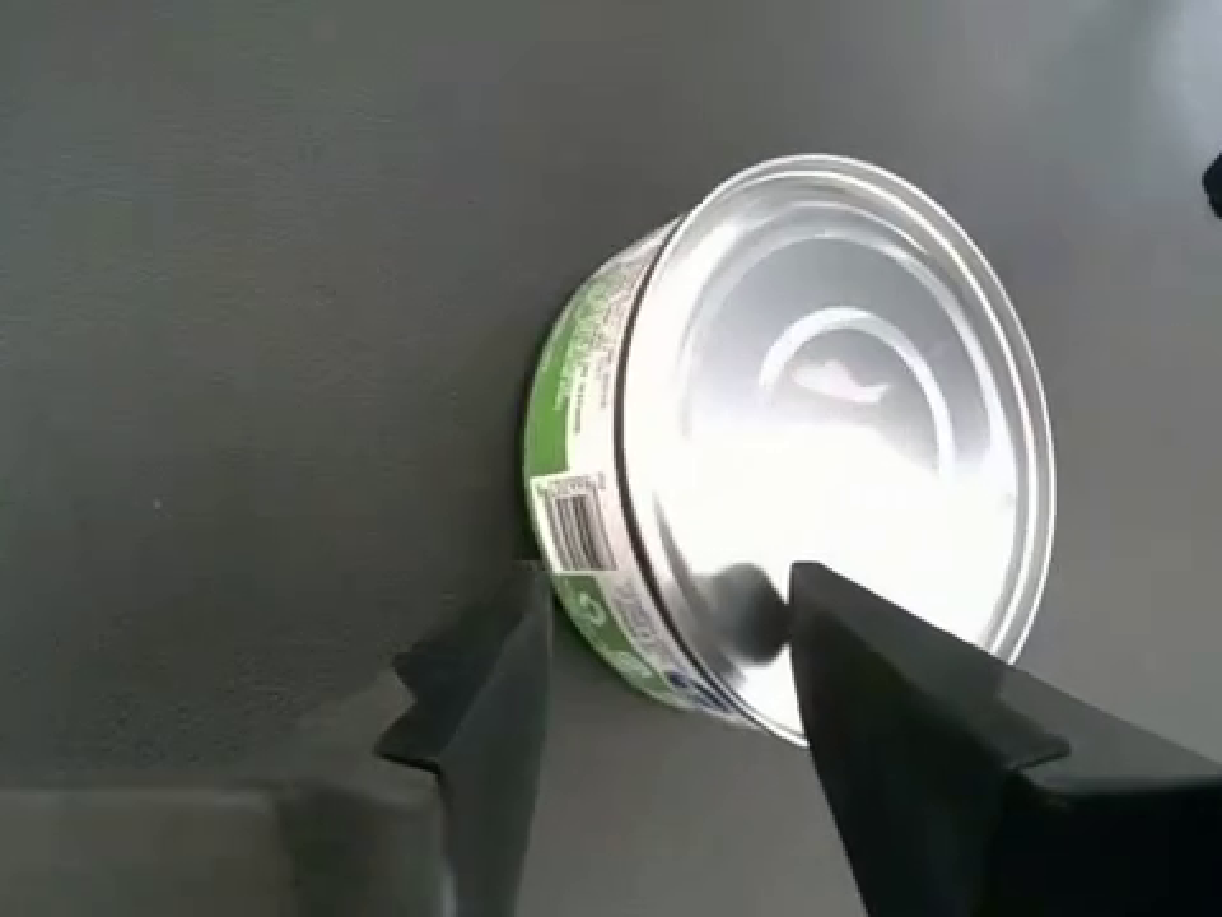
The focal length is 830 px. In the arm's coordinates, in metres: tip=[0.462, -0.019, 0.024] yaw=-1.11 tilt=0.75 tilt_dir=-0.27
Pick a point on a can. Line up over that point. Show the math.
Can: at (787, 416)
Spot straight below the gripper: (663, 611)
Error right in the image ≈ 0.015 m
Error up in the image ≈ 0.026 m
Image right, in the arm's axes = (cos(yaw), sin(yaw)) = (cos(-1.11), sin(-1.11)) = (0.445, -0.896)
Image up, in the arm's axes = (-sin(yaw), cos(yaw)) = (0.896, 0.445)
Move = error right * image right + error up * image up = 0.015 * (0.445, -0.896) + 0.026 * (0.896, 0.445) = (0.030, -0.002) m
Target = tip + move = (0.462, -0.019) + (0.030, -0.002) = (0.492, -0.021) m
Length of the move = sqrt(0.030^2 + (-0.002)^2) = 0.030 m
Lined up before the move (within 0.02 m)? 0.030 >= 0.02, so no
